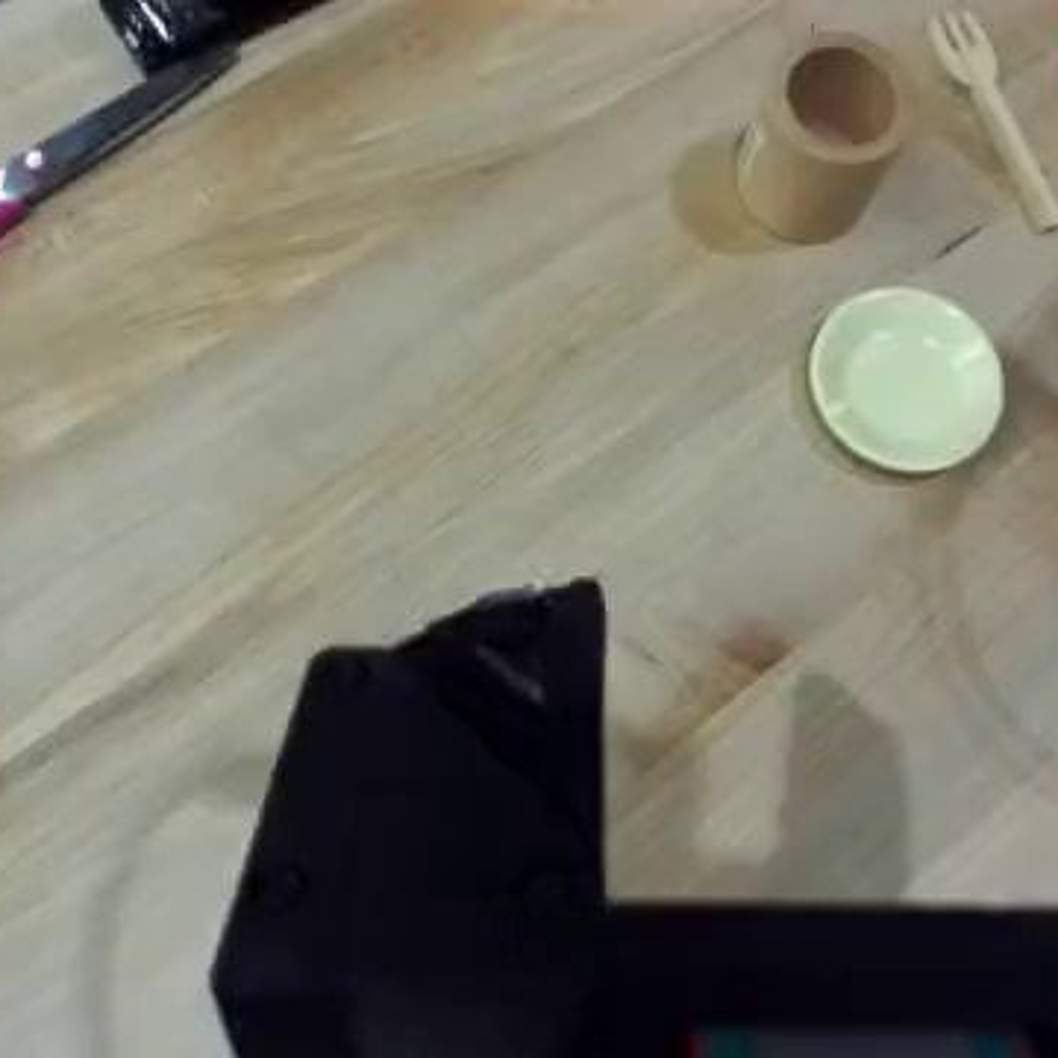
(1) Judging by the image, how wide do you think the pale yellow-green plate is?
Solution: about 80 mm
